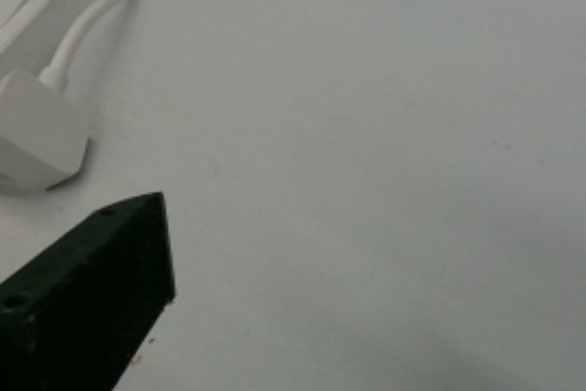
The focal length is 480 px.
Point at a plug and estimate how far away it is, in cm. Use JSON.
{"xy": [27, 138], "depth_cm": 16.6}
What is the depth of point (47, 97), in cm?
18.2
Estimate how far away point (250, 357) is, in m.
0.14
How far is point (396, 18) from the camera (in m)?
0.27
